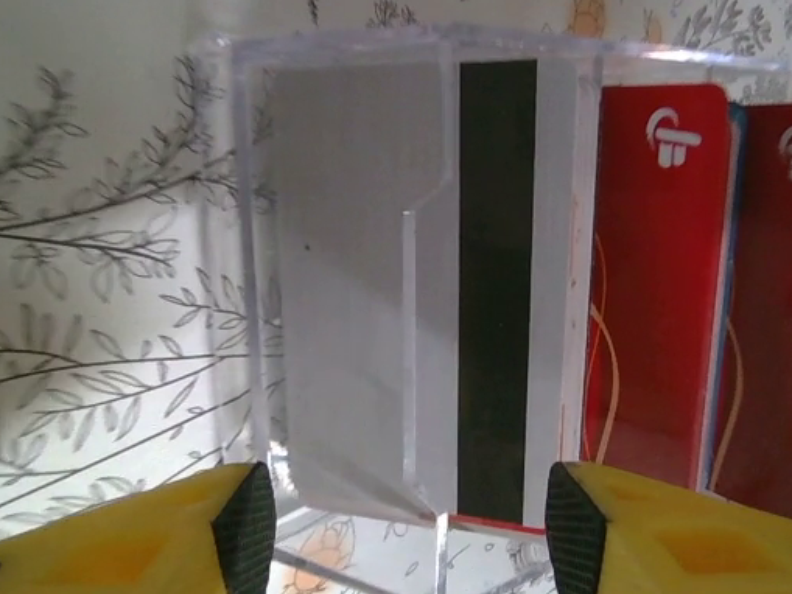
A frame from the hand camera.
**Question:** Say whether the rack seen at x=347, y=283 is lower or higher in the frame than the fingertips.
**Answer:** higher

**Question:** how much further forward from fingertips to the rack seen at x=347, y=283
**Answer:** approx. 34 mm

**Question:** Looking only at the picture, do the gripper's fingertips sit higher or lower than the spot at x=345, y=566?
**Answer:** higher

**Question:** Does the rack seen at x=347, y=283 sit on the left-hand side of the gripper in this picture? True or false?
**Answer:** true

